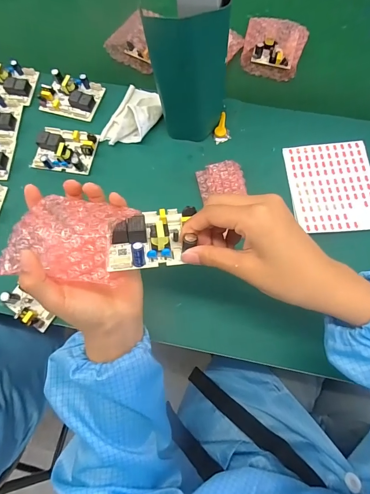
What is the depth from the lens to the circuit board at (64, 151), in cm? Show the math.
Edges: (36, 141), (97, 149)
True span across the line of sight ≈ 8.3 cm
Span in pixels = √((97 − 36)² + (149 − 141)²) = 62 px
Focal length ≈ 320 px
Distance = focal length × true span ÷ span in pixels = 320 × 8.3 ÷ 62 = 42.8 cm
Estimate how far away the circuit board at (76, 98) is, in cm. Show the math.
Edges: (40, 86), (101, 100)
True span across the line of sight ≈ 9.0 cm
Span in pixels = √((101 − 40)² + (100 − 86)²) = 63 px
Distance = focal length × true span ÷ span in pixels = 320 × 9.0 ÷ 63 = 45.7 cm
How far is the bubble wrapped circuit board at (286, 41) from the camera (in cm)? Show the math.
Edges: (244, 40), (301, 54)
True span across the line of sight ≈ 9.2 cm
Span in pixels = √((301 − 244)² + (54 − 40)²) = 59 px
Distance = focal length × true span ÷ span in pixels = 320 × 9.2 ÷ 59 = 49.9 cm
